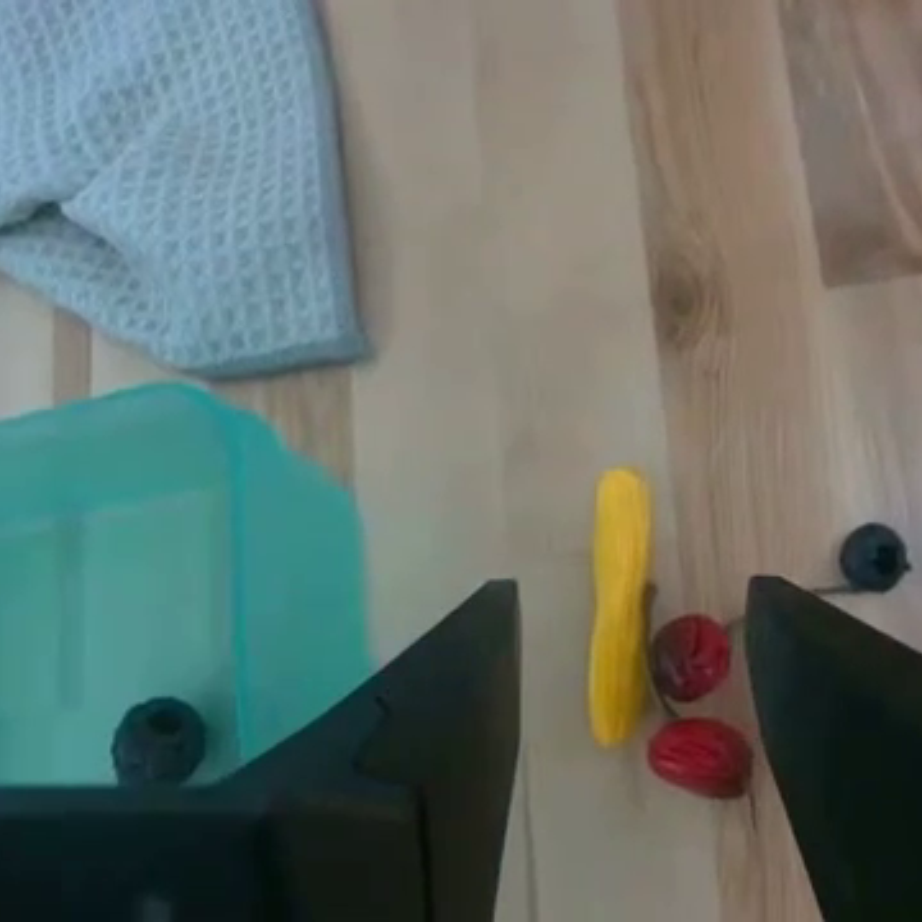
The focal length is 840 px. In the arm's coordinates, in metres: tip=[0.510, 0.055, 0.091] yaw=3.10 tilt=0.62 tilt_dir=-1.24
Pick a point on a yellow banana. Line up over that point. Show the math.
Yellow banana: at (615, 603)
Where the gripper would land: (693, 622)
Offset right in the picture ≈ -0.019 m
Offset up in the picture ≈ 0.005 m
Picture right, in the arm's axes = (cos(yaw), sin(yaw)) = (cos(3.10), sin(3.10)) = (-0.999, 0.042)
Picture up, in the arm's axes = (-sin(yaw), cos(yaw)) = (-0.042, -0.999)
Move = offset right × picture right + offset up × picture up = -0.019 × (-0.999, 0.042) + 0.005 × (-0.042, -0.999) = (0.019, -0.006) m
Target = tip + move = (0.510, 0.055) + (0.019, -0.006) = (0.529, 0.049) m
Distance to move = √(0.019² + (-0.006)²) = 0.01992 m
Lined up already (within 0.02 m)? 0.01992 < 0.02, so yes
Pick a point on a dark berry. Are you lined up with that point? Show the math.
Dark berry: at (877, 554)
Where the gripper would land: (693, 622)
Offset right in the picture ≈ 0.040 m
Offset up in the picture ≈ 0.016 m
Picture right, in the arm's axes = (cos(yaw), sin(yaw)) = (cos(3.10), sin(3.10)) = (-0.999, 0.042)
Picture up, in the arm's axes = (-sin(yaw), cos(yaw)) = (-0.042, -0.999)
Move = offset right × picture right + offset up × picture up = 0.040 × (-0.999, 0.042) + 0.016 × (-0.042, -0.999) = (-0.041, -0.014) m
Target = tip + move = (0.510, 0.055) + (-0.041, -0.014) = (0.469, 0.041) m
Distance to move = √((-0.041)² + (-0.014)²) = 0.043 m
Lined up (within 0.02 m)? 0.043 ≥ 0.02, so no
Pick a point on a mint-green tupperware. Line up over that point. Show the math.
Mint-green tupperware: at (16, 603)
Where the gripper would land: (693, 622)
Offset right in the picture ≈ -0.206 m
Offset up in the picture ≈ 0.006 m
Picture right, in the arm's axes = (cos(yaw), sin(yaw)) = (cos(3.10), sin(3.10)) = (-0.999, 0.042)
Picture up, in the arm's axes = (-sin(yaw), cos(yaw)) = (-0.042, -0.999)
Move = offset right × picture right + offset up × picture up = -0.206 × (-0.999, 0.042) + 0.006 × (-0.042, -0.999) = (0.206, -0.015) m
Target = tip + move = (0.510, 0.055) + (0.206, -0.015) = (0.716, 0.040) m
Distance to move = √(0.206² + (-0.015)²) = 0.207 m
Lined up already (within 0.02 m)? 0.207 ≥ 0.02, so no
